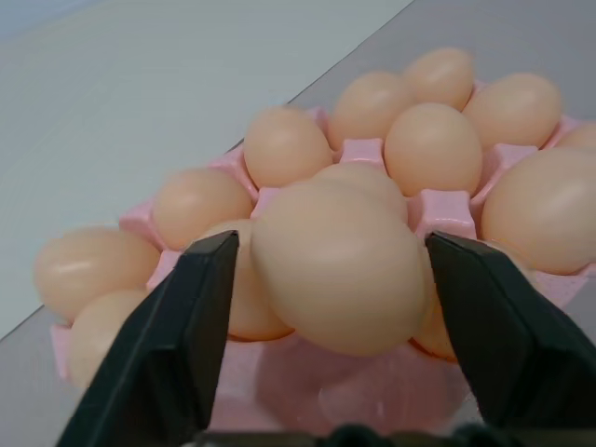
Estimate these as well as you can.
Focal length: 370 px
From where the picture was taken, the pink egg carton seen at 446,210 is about 5.1 inches away.
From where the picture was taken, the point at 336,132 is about 6.8 inches away.
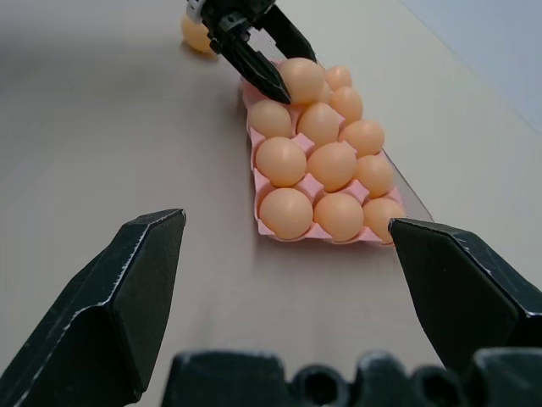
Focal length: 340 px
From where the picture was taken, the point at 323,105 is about 12.7 inches away.
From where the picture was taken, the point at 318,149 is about 11.7 inches away.
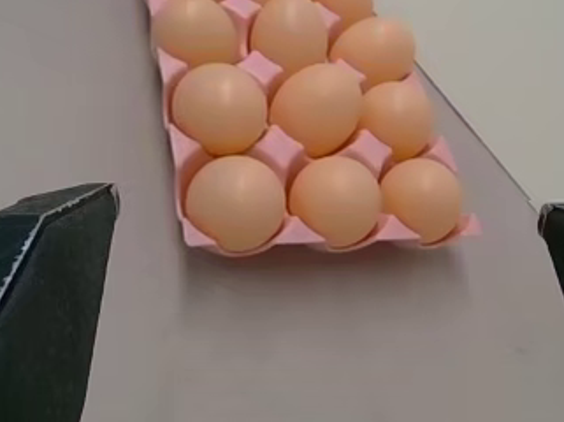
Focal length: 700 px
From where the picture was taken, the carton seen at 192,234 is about 10.5 inches away.
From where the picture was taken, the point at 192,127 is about 11.5 inches away.
